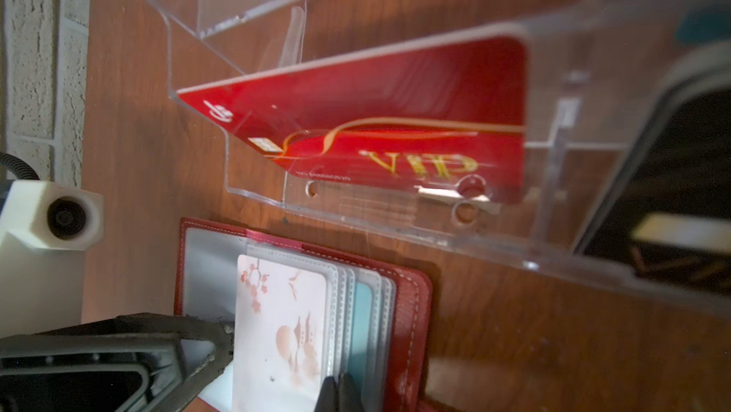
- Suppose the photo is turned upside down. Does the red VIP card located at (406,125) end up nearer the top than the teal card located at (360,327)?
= no
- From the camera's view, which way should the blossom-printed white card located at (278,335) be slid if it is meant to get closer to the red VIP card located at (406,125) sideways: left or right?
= right
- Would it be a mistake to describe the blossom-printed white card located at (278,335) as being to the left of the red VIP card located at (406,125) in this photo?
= no
